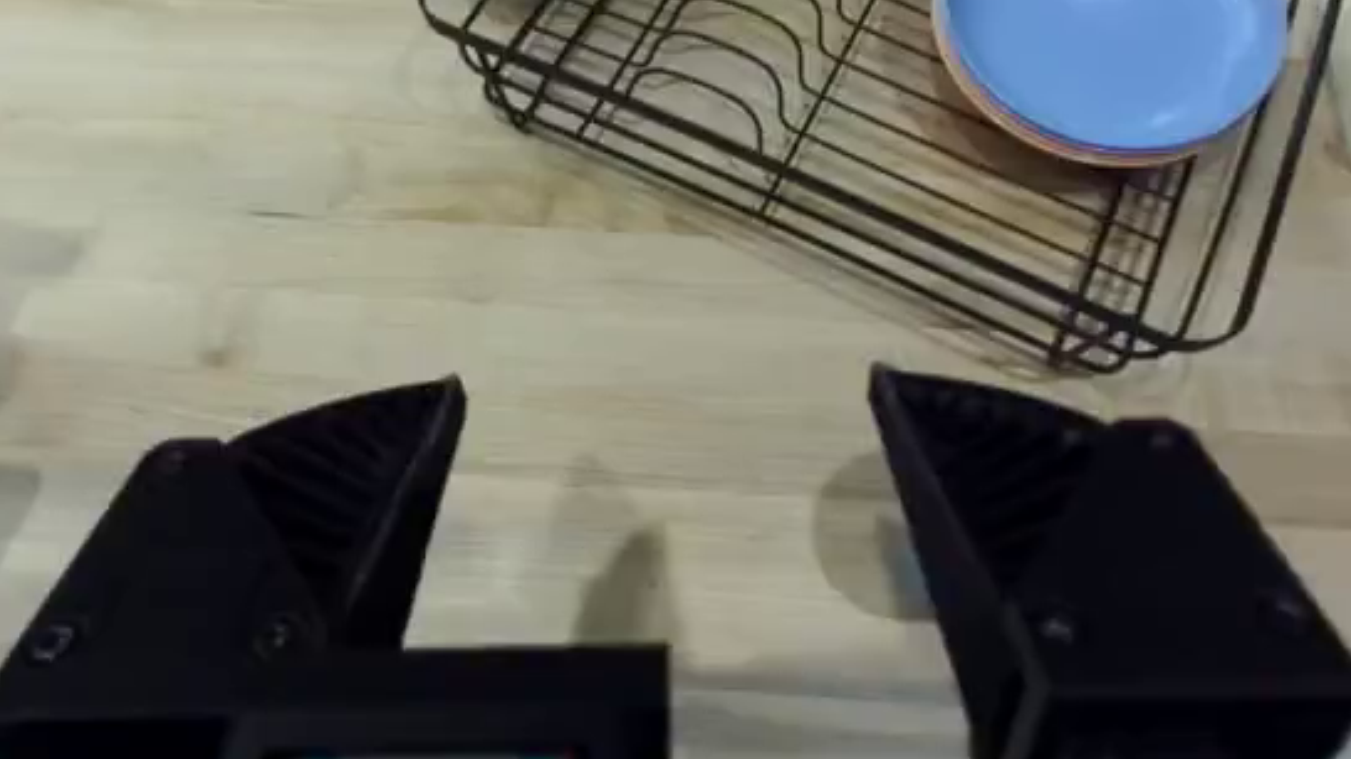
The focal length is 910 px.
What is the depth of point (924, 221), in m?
0.49
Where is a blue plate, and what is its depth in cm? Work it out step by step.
Pixel: (1114, 1)
Endpoints: (934, 22), (1287, 22)
Apparent size = 1287 - 934 = 353 px
True size ≈ 18.2 cm
Distance from the camera = focal length * true size / apparent size = 910 * 18.2 / 353 = 46.9 cm
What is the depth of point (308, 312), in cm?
47.5
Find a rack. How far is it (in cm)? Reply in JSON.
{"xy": [842, 102], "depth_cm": 51.4}
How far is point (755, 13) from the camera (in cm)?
54.1
